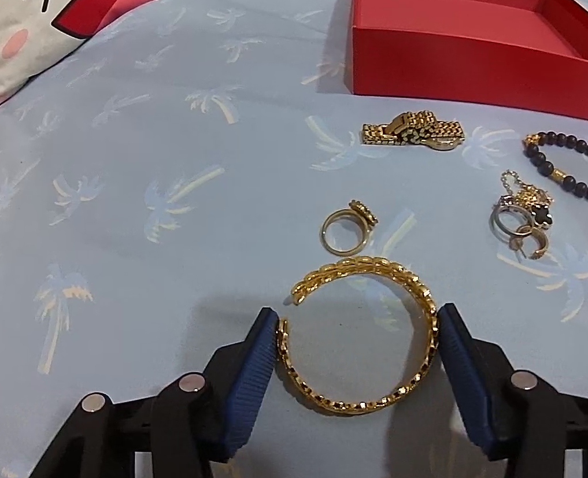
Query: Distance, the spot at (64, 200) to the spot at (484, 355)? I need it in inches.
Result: Approximately 9.0 inches
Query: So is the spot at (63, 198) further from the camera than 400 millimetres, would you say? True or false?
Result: False
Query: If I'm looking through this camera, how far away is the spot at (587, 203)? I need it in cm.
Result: Approximately 14.4 centimetres
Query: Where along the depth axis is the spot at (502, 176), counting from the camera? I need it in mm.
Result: Approximately 161 millimetres
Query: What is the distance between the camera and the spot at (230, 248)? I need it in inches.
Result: Approximately 6.1 inches
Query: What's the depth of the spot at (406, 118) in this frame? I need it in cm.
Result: Approximately 17.7 centimetres
